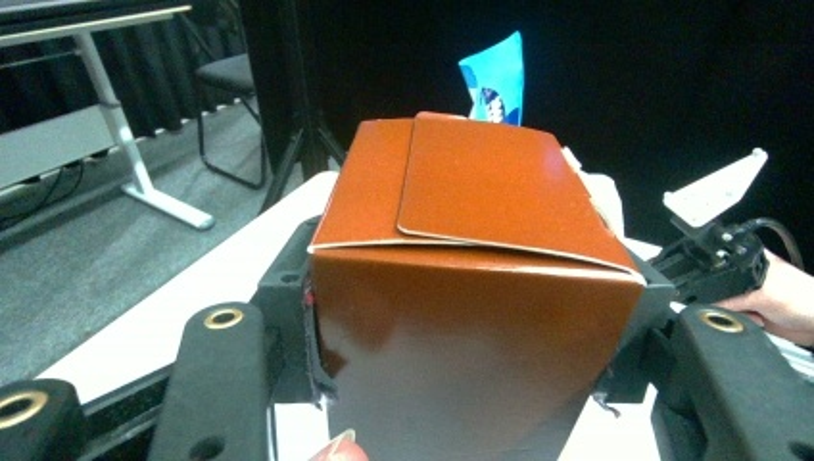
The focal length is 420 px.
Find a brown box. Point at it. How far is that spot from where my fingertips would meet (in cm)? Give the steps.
Where the fingertips would meet: pixel (445, 255), depth ≈ 11.2 cm
Brown box: pixel (478, 283), depth ≈ 6.9 cm
Ahead = object depth − fingertip depth = 6.9 − 11.2 = -4.3 cm
Right of the fingertips ≈ 0.2 cm
Down from the fingertips ≈ 0.2 cm
Distance = √(ahead² + right² + down²) = √((-4.3)² + 0.2² + 0.2²) = 4.3 cm
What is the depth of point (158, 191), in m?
1.644
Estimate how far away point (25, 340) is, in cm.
112.7
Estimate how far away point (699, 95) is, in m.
0.963
